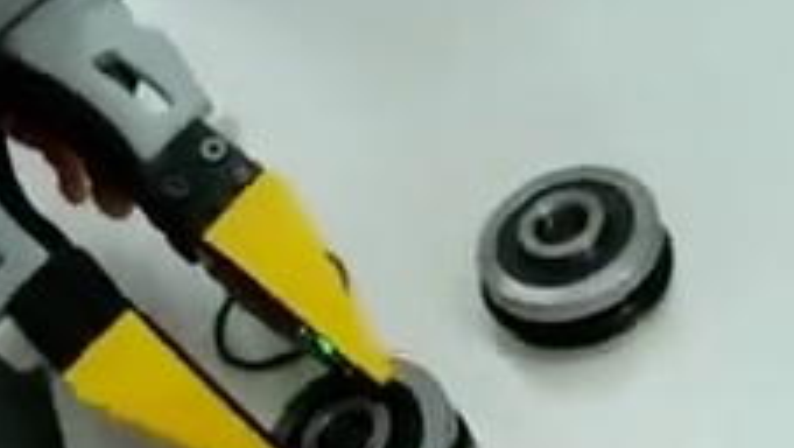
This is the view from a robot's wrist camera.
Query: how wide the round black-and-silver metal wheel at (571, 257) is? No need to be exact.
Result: That'd be about 42 mm.
